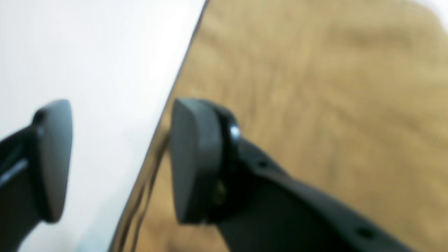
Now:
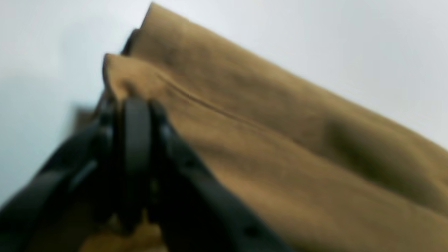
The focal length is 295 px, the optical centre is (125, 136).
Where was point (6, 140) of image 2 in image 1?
[118, 164]
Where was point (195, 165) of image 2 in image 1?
on the gripper
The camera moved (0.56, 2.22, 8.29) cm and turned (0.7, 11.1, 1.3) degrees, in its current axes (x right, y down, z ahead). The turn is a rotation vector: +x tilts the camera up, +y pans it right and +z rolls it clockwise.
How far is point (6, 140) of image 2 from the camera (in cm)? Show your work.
Same point in image 1: (118, 164)
Lens distortion: small
Corrected for the turn = (118, 164) rotated by (-0.7, -11.1, -1.3) degrees = (60, 169)
Parallax in x = 60 − 6 = 54 px
Pixels from centre = 60 − 125 = -65 px
Depth = (focal length × move right − pixels from centre × move ahead) ÷ parallax = (295 × 0.56 − (-65) × 8.29) ÷ 54 = (165.2 − (-538.85)) ÷ 54 = 704.05 ÷ 54 = 13.0 cm
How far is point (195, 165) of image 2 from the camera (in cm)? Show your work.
Same point in image 1: it moves with the camera, so can't triangulate
Depth by eye ≈ 8.7 cm
